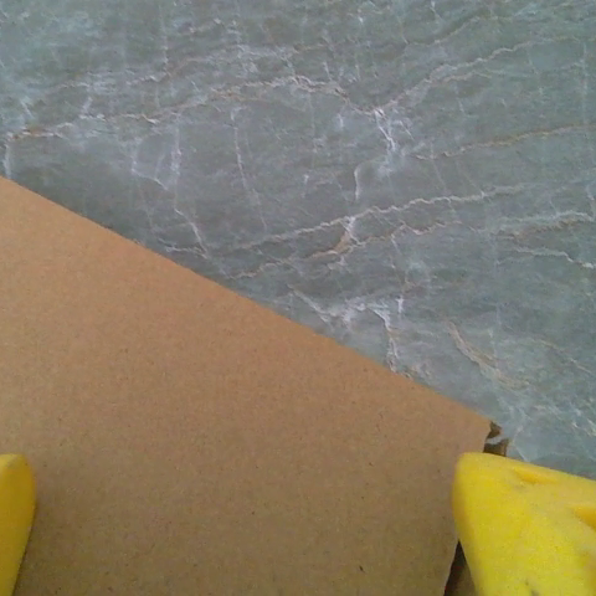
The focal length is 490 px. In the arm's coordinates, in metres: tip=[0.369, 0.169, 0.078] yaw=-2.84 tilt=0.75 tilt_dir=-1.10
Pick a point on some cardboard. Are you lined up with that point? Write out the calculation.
Cardboard: at (215, 450)
Going straight down, the gripper lands at: (251, 471)
Gap right in the picture ≈ -0.008 m
Gap up in the picture ≈ 0.005 m
Picture right, in the arm's axes = (cos(yaw), sin(yaw)) = (cos(-2.84), sin(-2.84)) = (-0.955, -0.297)
Picture up, in the arm's axes = (-sin(yaw), cos(yaw)) = (0.297, -0.955)
Move = gap right × picture right + gap up × picture up = -0.008 × (-0.955, -0.297) + 0.005 × (0.297, -0.955) = (0.009, -0.002) m
New position = tip + move = (0.369, 0.169) + (0.009, -0.002) = (0.378, 0.167) m
Length of the move = √(0.009² + (-0.002)²) = 0.009 m
Lined up (within 0.02 m)? 0.009 < 0.02, so yes
